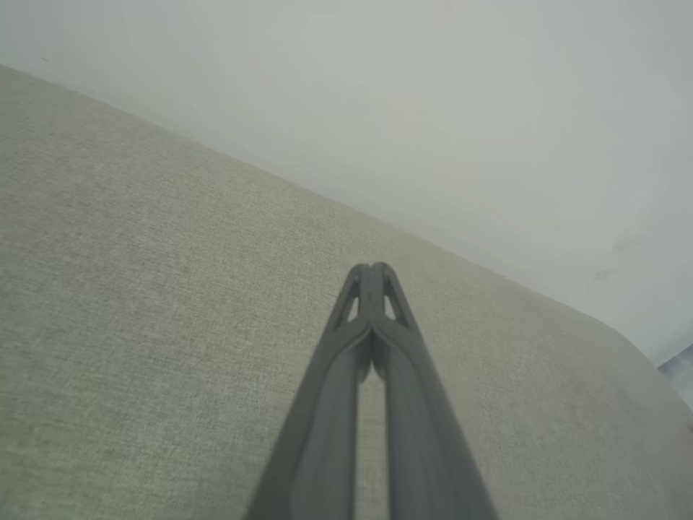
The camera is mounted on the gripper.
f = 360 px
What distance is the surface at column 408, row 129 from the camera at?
57.4 cm.
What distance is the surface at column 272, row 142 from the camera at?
58.9 cm.
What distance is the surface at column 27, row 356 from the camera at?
16.9 cm.
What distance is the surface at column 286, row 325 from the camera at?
24.7 cm.
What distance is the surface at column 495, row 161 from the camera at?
60.7 cm.
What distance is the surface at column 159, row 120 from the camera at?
57.2 cm.
